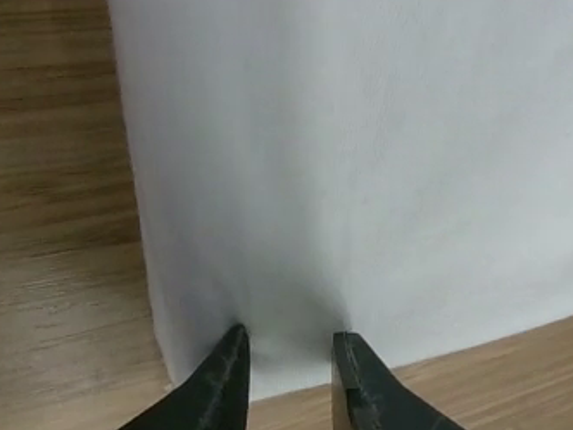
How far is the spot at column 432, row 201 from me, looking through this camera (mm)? 130
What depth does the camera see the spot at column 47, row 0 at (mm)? 90
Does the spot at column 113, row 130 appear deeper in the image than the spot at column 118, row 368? no
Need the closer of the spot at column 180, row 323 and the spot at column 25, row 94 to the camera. spot at column 25, row 94
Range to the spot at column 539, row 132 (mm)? 130
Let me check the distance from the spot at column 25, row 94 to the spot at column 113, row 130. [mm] 14
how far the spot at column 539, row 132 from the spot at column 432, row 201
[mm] 25
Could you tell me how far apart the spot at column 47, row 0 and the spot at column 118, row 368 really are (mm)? 79
